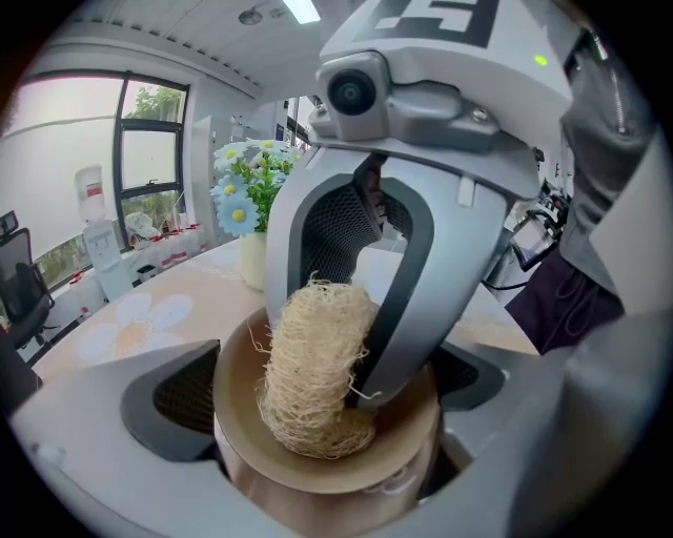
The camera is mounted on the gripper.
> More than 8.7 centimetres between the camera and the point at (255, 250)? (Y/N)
Y
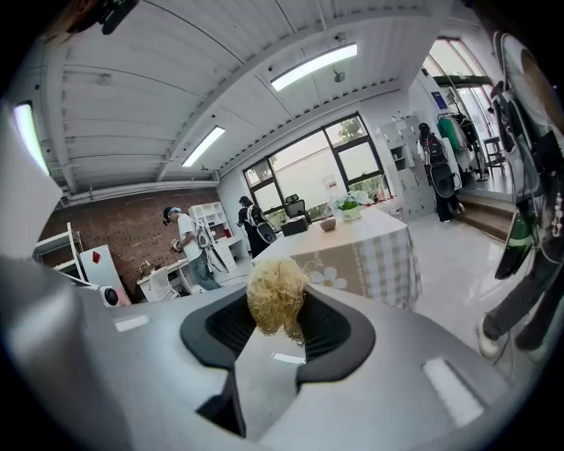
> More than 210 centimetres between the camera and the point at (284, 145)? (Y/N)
Y
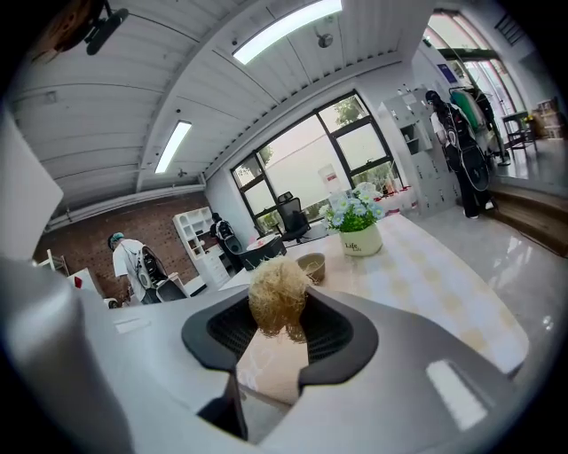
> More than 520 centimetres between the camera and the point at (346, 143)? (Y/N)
N
